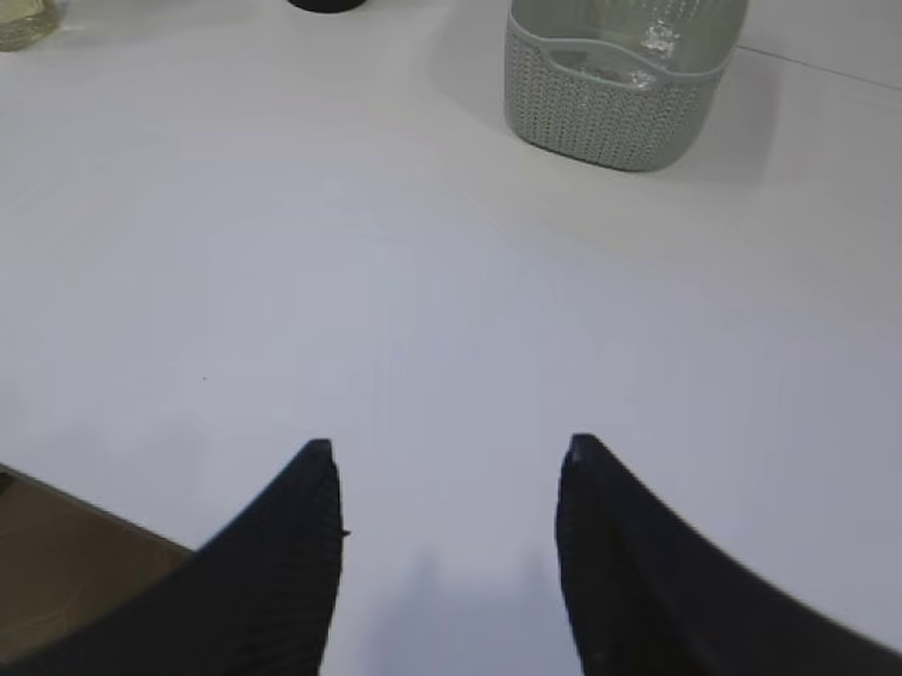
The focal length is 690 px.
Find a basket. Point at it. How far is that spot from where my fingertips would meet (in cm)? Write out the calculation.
Where the fingertips would meet: at (447, 456), depth ≈ 12.1 cm
Basket: at (620, 88), depth ≈ 44.7 cm
Ahead = object depth − fingertip depth = 44.7 − 12.1 = 32.6 cm
Right of the fingertips ≈ 10.8 cm
Down from the fingertips ≈ -16.9 cm
Distance = √(ahead² + right² + down²) = √(32.6² + 10.8² + (-16.9)²) = 38.3 cm
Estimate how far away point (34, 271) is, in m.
0.42
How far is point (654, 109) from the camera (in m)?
0.45
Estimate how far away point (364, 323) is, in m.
0.41
